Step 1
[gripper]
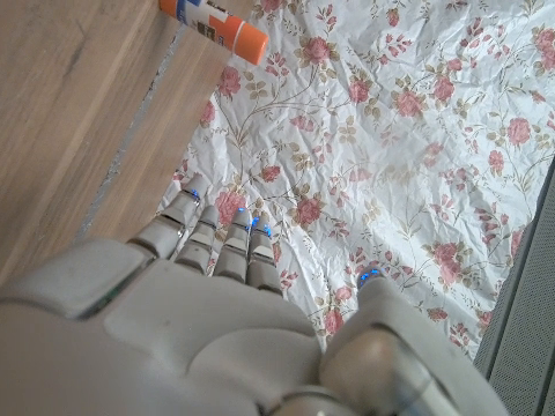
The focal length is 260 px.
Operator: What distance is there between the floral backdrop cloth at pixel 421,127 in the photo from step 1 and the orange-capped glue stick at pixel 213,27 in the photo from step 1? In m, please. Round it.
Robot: 0.56
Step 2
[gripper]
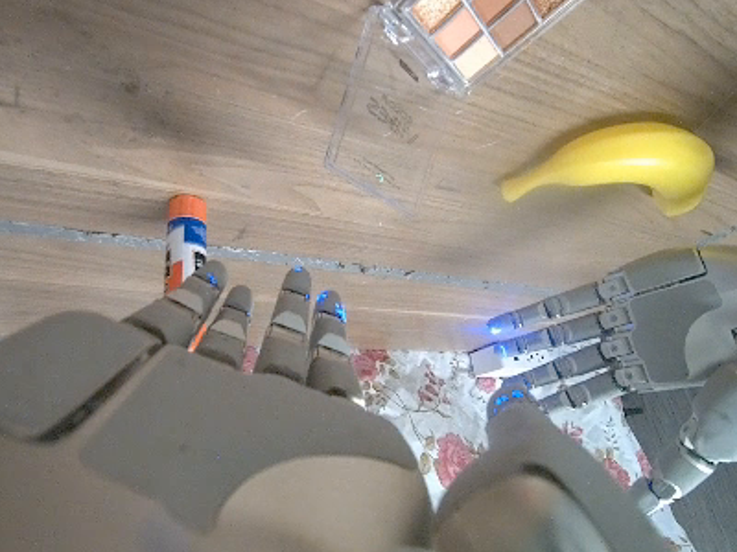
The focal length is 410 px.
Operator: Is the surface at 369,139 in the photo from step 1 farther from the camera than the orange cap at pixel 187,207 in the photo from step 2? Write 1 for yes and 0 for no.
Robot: 1
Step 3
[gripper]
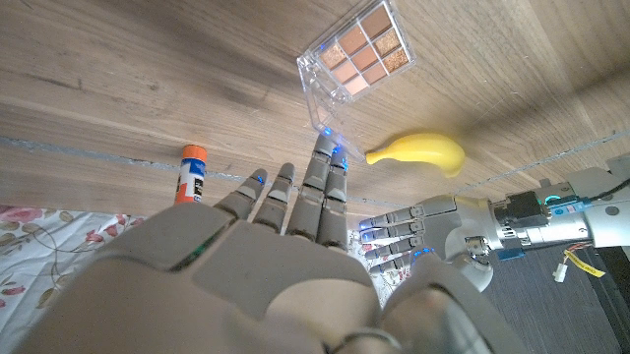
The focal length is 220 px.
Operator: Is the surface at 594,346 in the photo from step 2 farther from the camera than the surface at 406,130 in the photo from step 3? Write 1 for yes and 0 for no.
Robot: 1
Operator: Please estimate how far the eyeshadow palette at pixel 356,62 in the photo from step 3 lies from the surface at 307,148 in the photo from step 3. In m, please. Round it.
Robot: 0.14
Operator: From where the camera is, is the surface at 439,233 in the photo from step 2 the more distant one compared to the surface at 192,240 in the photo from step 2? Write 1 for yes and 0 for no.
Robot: 1
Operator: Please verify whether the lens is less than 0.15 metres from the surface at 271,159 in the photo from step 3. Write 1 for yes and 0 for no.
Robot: 0
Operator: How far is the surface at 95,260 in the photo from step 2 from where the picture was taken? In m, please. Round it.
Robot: 0.32
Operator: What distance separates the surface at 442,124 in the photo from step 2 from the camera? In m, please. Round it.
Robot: 0.26
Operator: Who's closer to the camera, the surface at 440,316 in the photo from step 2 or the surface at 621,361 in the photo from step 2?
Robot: surface at 621,361 in the photo from step 2
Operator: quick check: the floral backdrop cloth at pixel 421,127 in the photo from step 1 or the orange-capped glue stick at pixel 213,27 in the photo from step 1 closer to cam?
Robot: orange-capped glue stick
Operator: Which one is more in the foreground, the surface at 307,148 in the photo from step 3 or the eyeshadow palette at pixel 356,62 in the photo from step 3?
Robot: eyeshadow palette at pixel 356,62 in the photo from step 3
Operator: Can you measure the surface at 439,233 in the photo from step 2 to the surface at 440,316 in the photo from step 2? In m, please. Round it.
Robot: 0.25
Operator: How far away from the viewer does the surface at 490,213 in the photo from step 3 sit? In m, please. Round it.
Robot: 0.26
